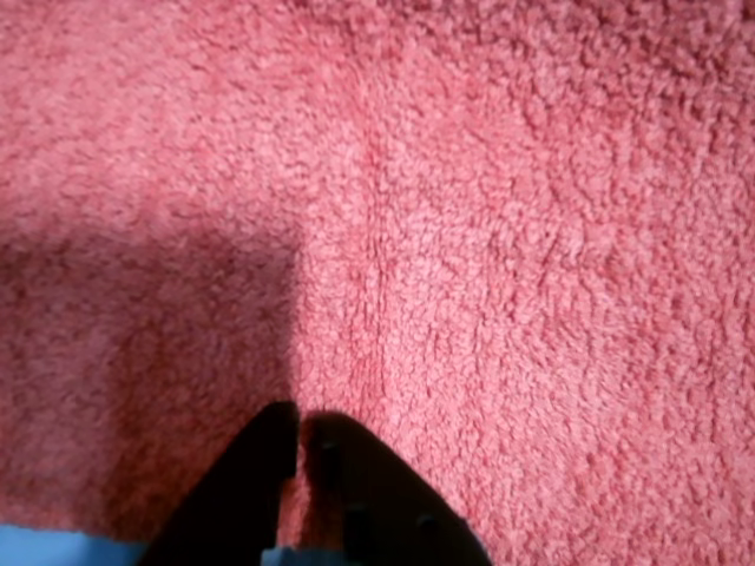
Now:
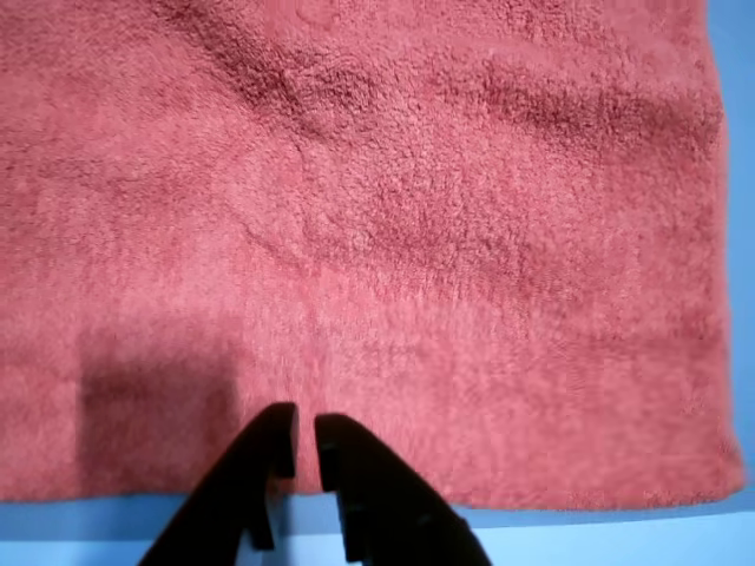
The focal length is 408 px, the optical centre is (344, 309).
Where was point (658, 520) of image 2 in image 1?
out of view
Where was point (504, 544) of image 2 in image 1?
out of view
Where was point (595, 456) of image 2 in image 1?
out of view
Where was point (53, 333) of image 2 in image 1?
out of view
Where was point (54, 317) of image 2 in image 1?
out of view
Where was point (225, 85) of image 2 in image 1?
out of view
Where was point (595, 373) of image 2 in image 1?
out of view
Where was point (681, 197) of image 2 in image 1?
out of view
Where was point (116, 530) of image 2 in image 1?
out of view
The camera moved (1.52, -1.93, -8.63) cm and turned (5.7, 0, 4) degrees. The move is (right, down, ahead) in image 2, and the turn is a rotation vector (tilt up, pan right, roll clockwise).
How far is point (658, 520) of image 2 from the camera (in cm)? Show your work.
Same point in image 1: out of view, so can't triangulate
Estimated depth ≈ 16.9 cm
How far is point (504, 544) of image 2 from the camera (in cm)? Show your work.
Same point in image 1: out of view, so can't triangulate
Estimated depth ≈ 16.6 cm
